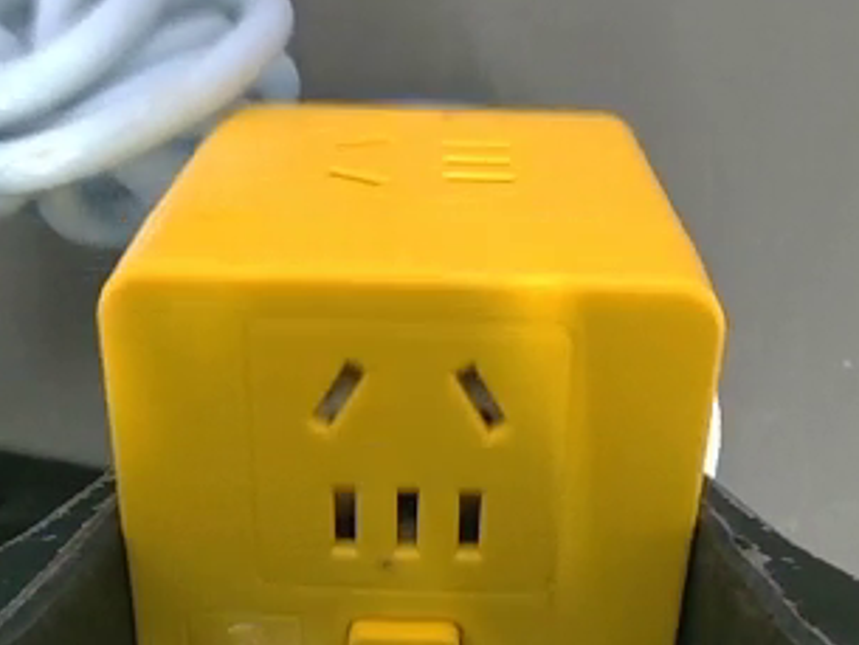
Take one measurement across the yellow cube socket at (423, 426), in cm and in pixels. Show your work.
True size ~ 5.9 cm
Opposite edges: (108, 418), (707, 434)
Apparent size = sqrt((707 - 108)**2 + (434 - 418)**2) = 599 px
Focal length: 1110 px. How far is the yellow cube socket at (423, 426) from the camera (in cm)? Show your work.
Depth = focal length * true size / apparent size = 1110 * 5.9 / 599 = 10.9 cm
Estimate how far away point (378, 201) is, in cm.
12.2
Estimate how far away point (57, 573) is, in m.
0.098
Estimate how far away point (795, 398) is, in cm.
22.9
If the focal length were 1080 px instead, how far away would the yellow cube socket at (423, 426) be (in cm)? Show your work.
Depth = focal length * true size / apparent size = 1080 * 5.9 / 599 = 10.6 cm
